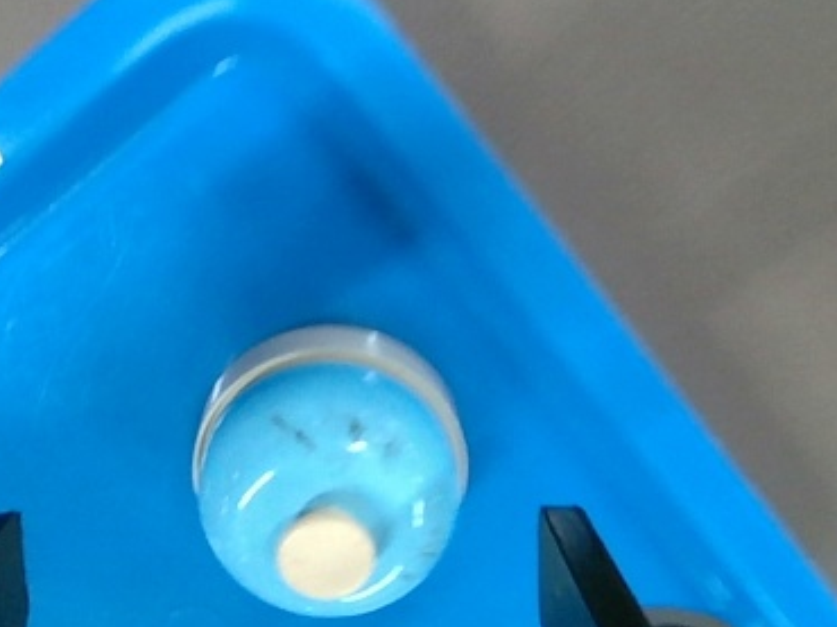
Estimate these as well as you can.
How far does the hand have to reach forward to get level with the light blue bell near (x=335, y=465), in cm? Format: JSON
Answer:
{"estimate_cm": 1.9}
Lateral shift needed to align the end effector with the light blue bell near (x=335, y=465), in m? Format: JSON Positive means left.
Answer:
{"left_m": -0.011}
